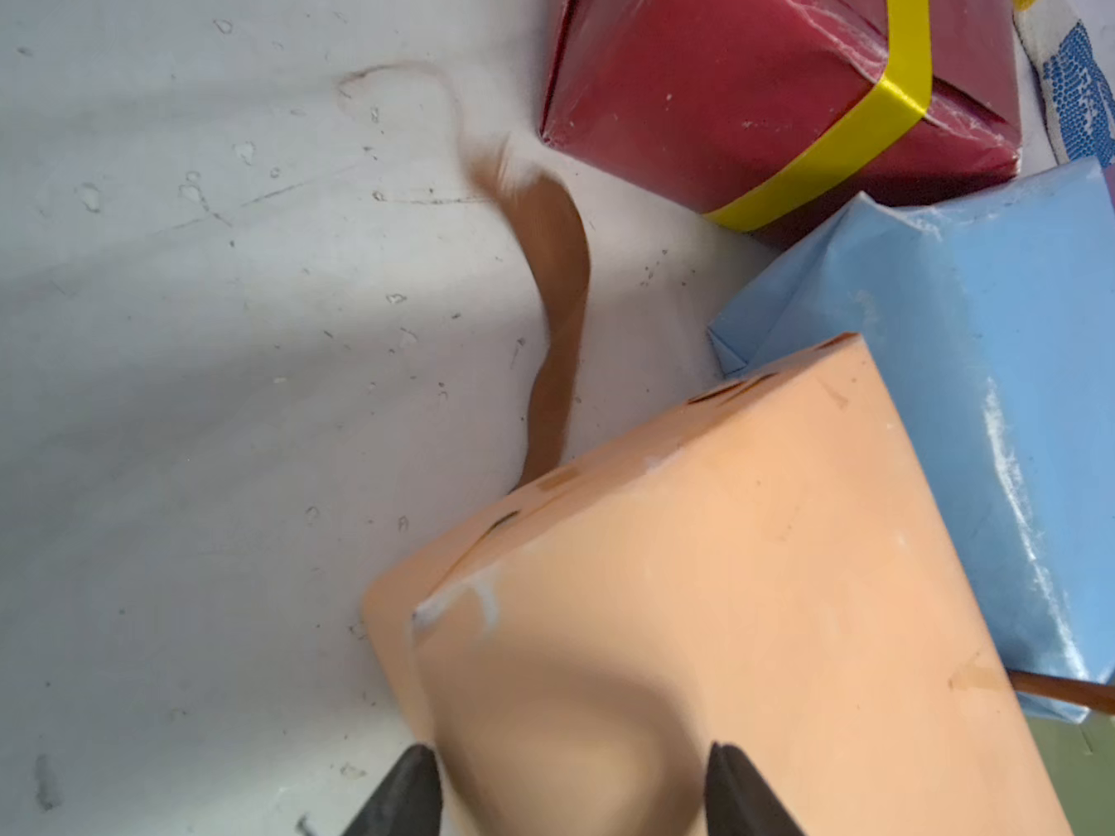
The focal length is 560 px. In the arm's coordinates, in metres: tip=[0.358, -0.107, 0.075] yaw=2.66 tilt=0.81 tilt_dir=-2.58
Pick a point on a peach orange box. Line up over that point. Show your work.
Peach orange box: at (746, 617)
Spot straight below the gripper: (583, 777)
Error right in the picture ≈ 0.029 m
Error up in the picture ≈ 0.024 m
Picture right, in the arm's axes = (cos(yaw), sin(yaw)) = (cos(2.66), sin(2.66)) = (-0.886, 0.463)
Picture up, in the arm's axes = (-sin(yaw), cos(yaw)) = (-0.463, -0.886)
Move = error right × picture right + error up × picture up = 0.029 × (-0.886, 0.463) + 0.024 × (-0.463, -0.886) = (-0.037, -0.008) m
Goal = tip + move = (0.358, -0.107) + (-0.037, -0.008) = (0.321, -0.115) m
Length of the move = √((-0.037)² + (-0.008)²) = 0.038 m
Lined up before moving (within 0.02 m)? 0.038 ≥ 0.02, so no
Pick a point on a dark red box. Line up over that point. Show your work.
Dark red box: at (746, 84)
Spot straight below the gripper: (583, 777)
Error right in the picture ≈ 0.047 m
Error up in the picture ≈ 0.149 m
Picture right, in the arm's axes = (cos(yaw), sin(yaw)) = (cos(2.66), sin(2.66)) = (-0.886, 0.463)
Picture up, in the arm's axes = (-sin(yaw), cos(yaw)) = (-0.463, -0.886)
Move = error right × picture right + error up × picture up = 0.047 × (-0.886, 0.463) + 0.149 × (-0.463, -0.886) = (-0.111, -0.110) m
Goal = tip + move = (0.358, -0.107) + (-0.111, -0.110) = (0.247, -0.217) m
Length of the move = √((-0.111)² + (-0.110)²) = 0.156 m
Lined up before moving (within 0.02 m)? 0.156 ≥ 0.02, so no
